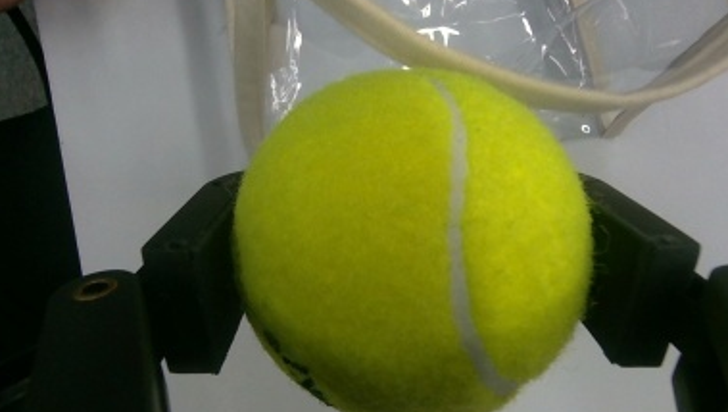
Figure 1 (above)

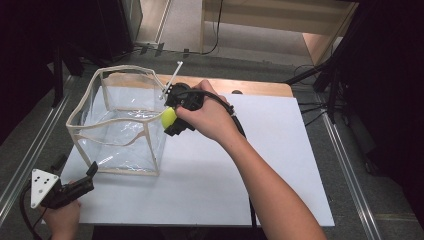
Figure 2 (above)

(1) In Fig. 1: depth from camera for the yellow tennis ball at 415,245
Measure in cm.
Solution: Roughly 6.2 centimeters
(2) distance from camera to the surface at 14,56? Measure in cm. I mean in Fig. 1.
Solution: Roughly 99.7 centimeters
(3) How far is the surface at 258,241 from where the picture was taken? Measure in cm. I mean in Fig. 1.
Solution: Roughly 7.3 centimeters
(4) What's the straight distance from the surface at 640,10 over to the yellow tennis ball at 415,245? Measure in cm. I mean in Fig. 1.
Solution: Roughly 34.2 centimeters
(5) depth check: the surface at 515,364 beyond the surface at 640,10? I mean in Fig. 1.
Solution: No
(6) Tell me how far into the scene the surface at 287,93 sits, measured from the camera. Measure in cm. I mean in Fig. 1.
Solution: Roughly 30.0 centimeters
